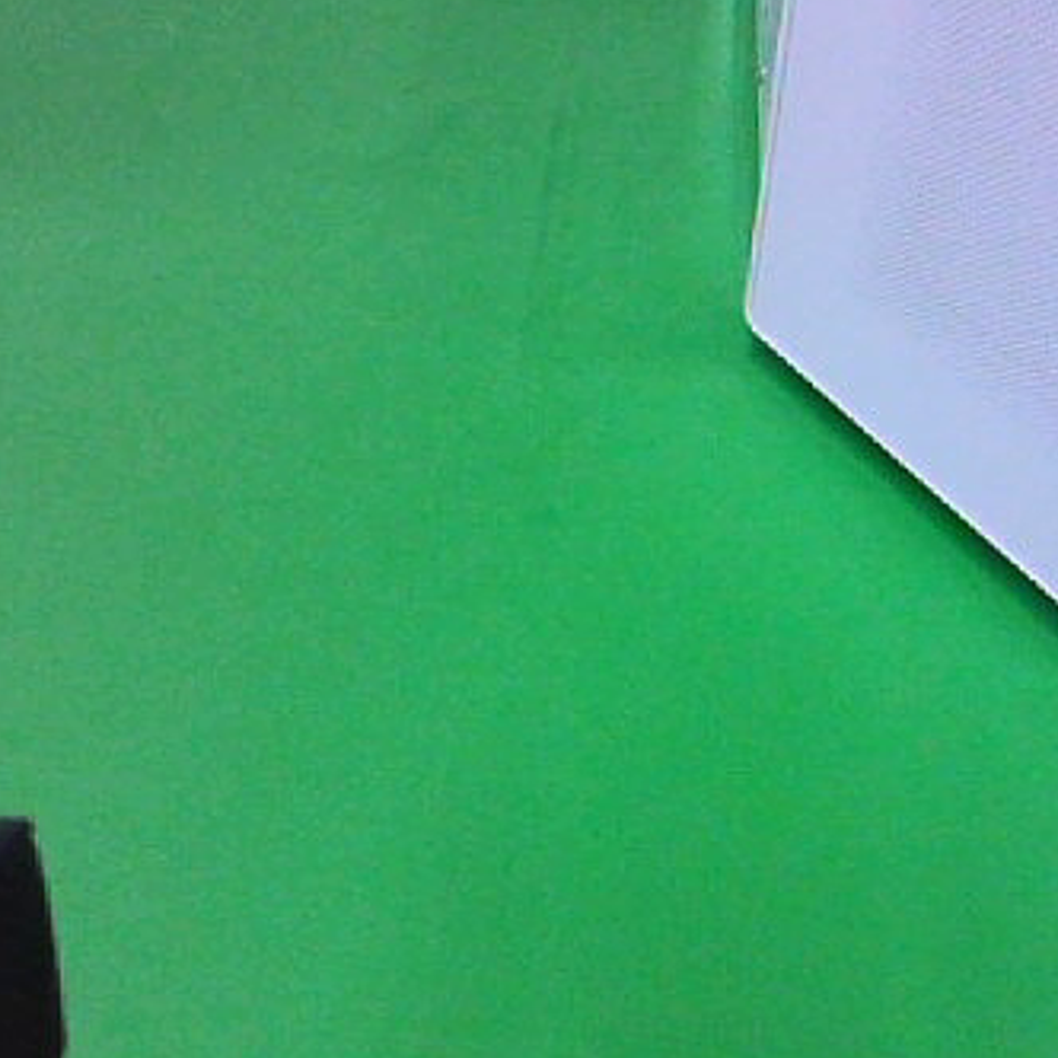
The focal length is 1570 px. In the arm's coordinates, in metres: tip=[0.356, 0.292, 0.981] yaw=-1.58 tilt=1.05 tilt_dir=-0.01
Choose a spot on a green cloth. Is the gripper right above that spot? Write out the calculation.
Green cloth: at (642, 906)
Spot straight below the gripper: below the picture
Gap right in the picture ≈ -0.004 m
Gap up in the picture ≈ 0.128 m
Picture right, in the arm's axes = (cos(yaw), sin(yaw)) = (cos(-1.58), sin(-1.58)) = (-0.009, -1.000)
Picture up, in the arm's axes = (-sin(yaw), cos(yaw)) = (1.000, -0.009)
Move = gap right × picture right + gap up × picture up = -0.004 × (-0.009, -1.000) + 0.128 × (1.000, -0.009) = (0.128, 0.003) m
Goal = tip + move = (0.356, 0.292) + (0.128, 0.003) = (0.484, 0.295) m
Distance to move = √(0.128² + 0.003²) = 0.128 m
Lined up (within 0.02 m)? 0.128 ≥ 0.02, so no
